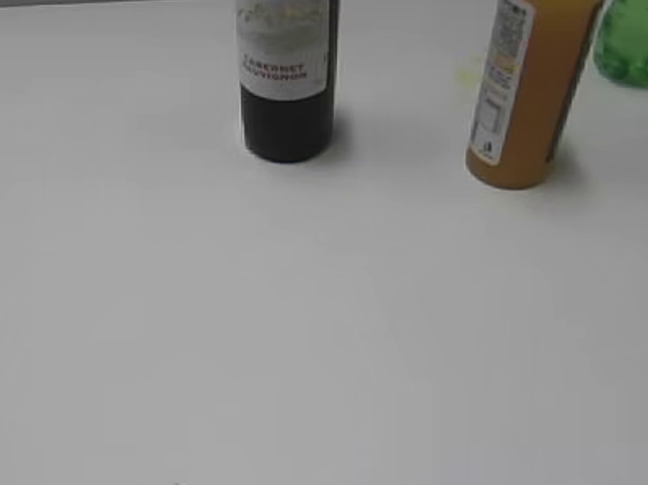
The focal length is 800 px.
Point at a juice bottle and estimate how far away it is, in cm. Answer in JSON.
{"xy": [546, 10], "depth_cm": 40.8}
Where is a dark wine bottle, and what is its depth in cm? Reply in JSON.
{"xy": [285, 10], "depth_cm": 43.4}
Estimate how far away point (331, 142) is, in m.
0.54
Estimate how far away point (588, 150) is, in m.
0.51
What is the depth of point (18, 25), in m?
0.67
